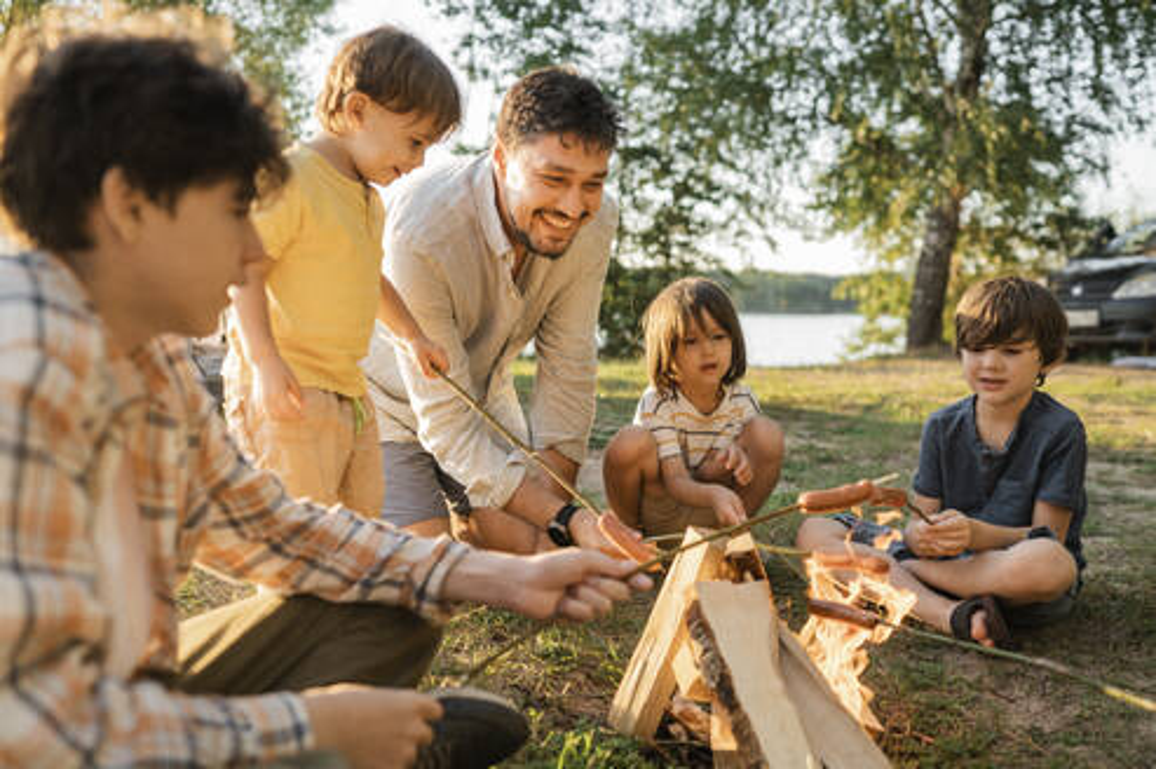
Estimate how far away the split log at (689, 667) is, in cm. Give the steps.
Edges: (684, 631), (706, 702)
Actual span ≈ 17.6 cm
Span in pixels = √((706 − 684)² + (702 − 631)²) = 74 px
Focal length ≈ 950 px
Distance = focal length × actual span / span in pixels = 950 × 17.6 / 74 = 225.9 cm
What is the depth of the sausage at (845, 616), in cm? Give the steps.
Edges: (807, 603), (884, 623)
Actual span ≈ 20.5 cm
Span in pixels = √((884 − 807)² + (623 − 603)²) = 80 px
Distance = focal length × actual span / span in pixels = 950 × 20.5 / 80 = 243.4 cm
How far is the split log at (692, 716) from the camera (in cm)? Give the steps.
Edges: (675, 696), (709, 743)
Actual span ≈ 14.5 cm
Span in pixels = √((709 − 675)² + (743 − 696)²) = 58 px
Distance = focal length × actual span / span in pixels = 950 × 14.5 / 58 = 237.5 cm
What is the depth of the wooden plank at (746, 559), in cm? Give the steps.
Edges: (746, 531), (746, 581)
Actual span ≈ 12.5 cm
Span in pixels = 581 − 531 = 50 px
Distance = focal length × actual span / span in pixels = 950 × 12.5 / 50 = 237.5 cm
